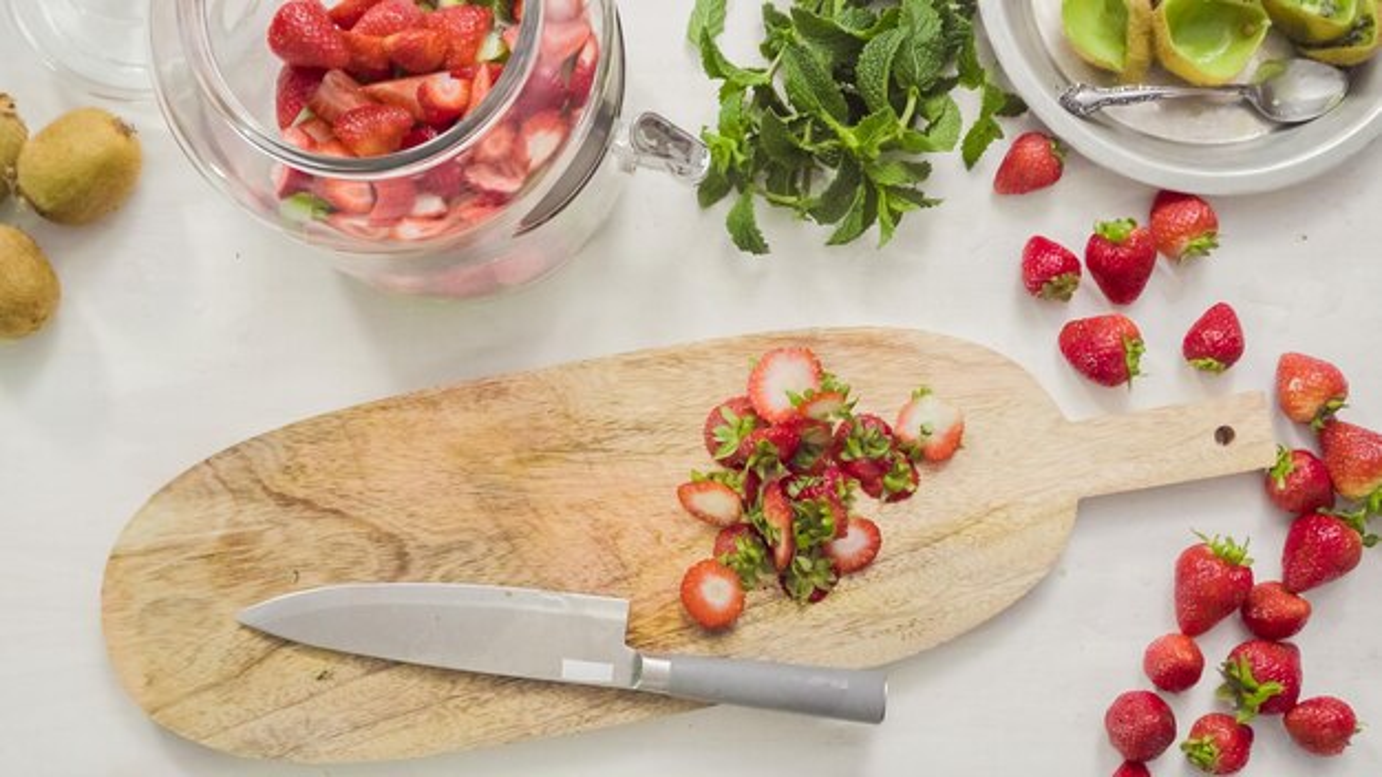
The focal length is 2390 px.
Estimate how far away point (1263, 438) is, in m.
1.166
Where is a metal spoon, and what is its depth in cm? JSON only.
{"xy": [1266, 93], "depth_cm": 117.3}
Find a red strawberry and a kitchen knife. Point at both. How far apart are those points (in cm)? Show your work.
Red strawberry: at (1210, 583), depth ≈ 116.1 cm
Kitchen knife: at (548, 645), depth ≈ 112.4 cm
Difference in the image plane ≈ 32.0 cm
Depth difference = 116.1 − 112.4 = 3.7 cm
Straight-line distance = √(difference in the image plane² + depth difference²) = √(32.0² + 3.7²) = 32.2 cm
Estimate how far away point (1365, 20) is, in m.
1.165
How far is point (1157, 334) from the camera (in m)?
1.190
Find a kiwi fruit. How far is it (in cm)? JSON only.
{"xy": [80, 166], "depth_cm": 112.8}
